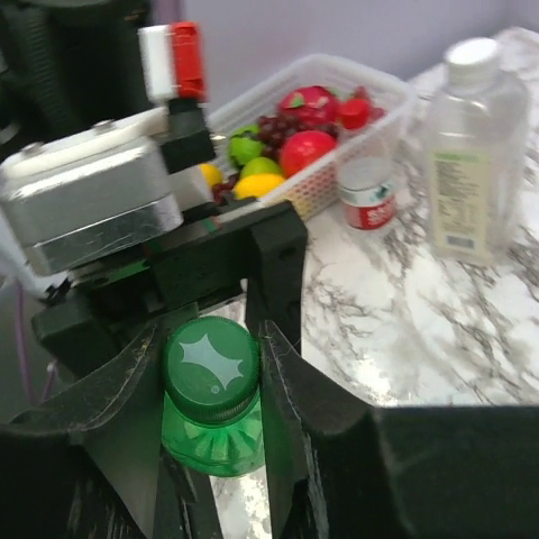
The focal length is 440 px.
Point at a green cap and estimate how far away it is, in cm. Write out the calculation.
Position in the image: (210, 354)
Edge pixels: (211, 317), (211, 422)
Span in pixels = 422 - 317 = 105 px
Actual span ≈ 3.0 cm
Distance = focal length · actual span / span in pixels = 440 · 3.0 / 105 = 12.6 cm
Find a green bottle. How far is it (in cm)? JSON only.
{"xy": [212, 409], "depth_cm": 12.1}
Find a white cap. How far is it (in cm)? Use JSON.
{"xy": [472, 61], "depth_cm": 34.3}
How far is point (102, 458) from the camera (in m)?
0.057
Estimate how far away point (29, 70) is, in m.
0.168
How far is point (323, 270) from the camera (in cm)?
56.3
